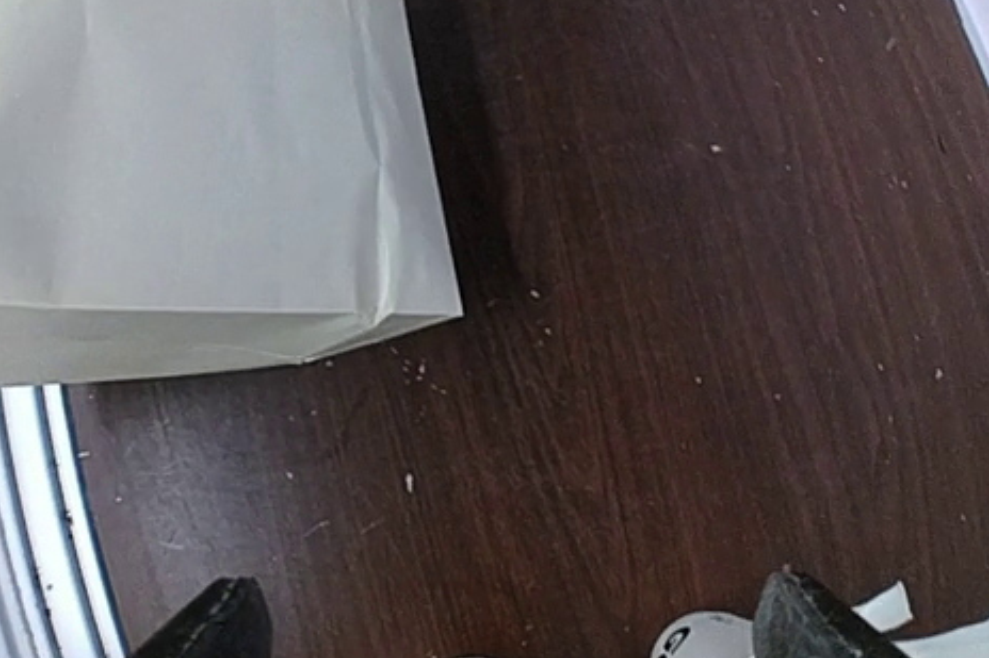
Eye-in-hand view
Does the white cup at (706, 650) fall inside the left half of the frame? no
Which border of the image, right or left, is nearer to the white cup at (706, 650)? right
